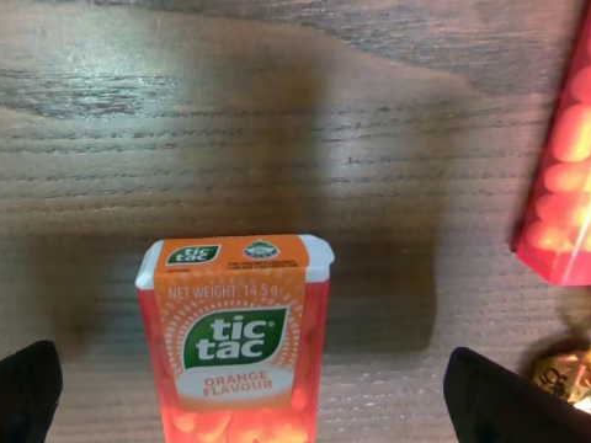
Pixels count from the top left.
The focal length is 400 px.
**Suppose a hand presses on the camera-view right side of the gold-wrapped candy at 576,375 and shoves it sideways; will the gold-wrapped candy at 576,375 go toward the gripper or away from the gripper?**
toward the gripper

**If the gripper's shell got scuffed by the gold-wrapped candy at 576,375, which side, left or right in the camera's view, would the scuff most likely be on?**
right

